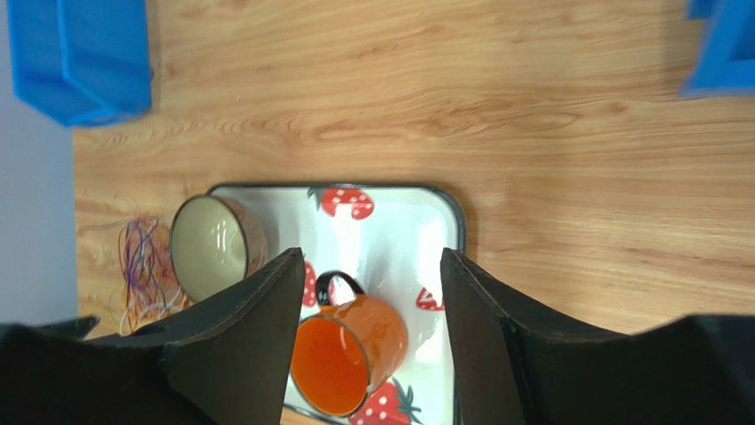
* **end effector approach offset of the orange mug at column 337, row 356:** 5 cm
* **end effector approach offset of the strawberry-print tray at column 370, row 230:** 16 cm
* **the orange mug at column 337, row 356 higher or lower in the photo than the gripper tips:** lower
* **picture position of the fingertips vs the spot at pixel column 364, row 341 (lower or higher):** higher
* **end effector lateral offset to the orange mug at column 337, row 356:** 4 cm left
